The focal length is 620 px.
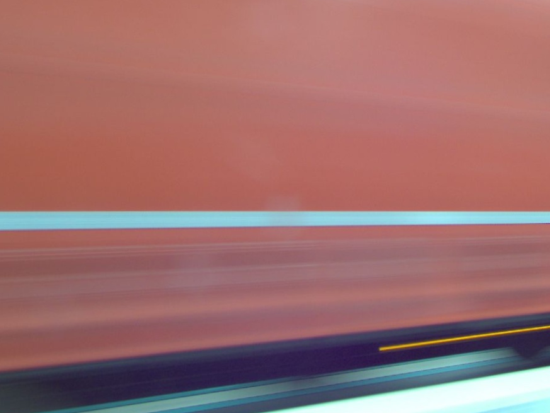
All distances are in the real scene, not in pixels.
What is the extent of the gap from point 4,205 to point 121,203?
314mm

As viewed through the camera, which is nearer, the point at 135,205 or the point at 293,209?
the point at 135,205

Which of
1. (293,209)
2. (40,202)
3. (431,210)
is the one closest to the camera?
(40,202)

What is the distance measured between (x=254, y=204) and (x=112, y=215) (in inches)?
17.8

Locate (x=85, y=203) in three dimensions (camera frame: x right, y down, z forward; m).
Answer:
(-0.55, -0.01, 1.97)

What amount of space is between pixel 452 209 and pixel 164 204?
113 cm

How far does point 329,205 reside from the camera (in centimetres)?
223

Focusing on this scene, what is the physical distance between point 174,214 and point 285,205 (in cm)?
38

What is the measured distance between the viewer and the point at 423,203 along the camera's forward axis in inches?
93.1

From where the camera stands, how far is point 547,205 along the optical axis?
2.66 meters

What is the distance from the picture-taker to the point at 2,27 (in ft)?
6.41

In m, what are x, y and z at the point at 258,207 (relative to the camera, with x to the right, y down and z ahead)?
(-0.05, 0.00, 2.15)

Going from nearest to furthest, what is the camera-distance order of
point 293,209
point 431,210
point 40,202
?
point 40,202 → point 293,209 → point 431,210

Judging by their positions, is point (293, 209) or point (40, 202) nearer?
point (40, 202)

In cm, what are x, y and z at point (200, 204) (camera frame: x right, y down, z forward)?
(-23, -1, 206)

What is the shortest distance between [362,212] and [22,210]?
3.56 ft

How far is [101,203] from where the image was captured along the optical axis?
1.96m

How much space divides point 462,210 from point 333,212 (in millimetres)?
600

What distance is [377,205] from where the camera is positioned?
2281mm

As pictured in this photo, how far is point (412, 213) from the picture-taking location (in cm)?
234

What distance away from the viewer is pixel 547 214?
8.73 feet

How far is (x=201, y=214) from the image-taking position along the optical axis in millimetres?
2072
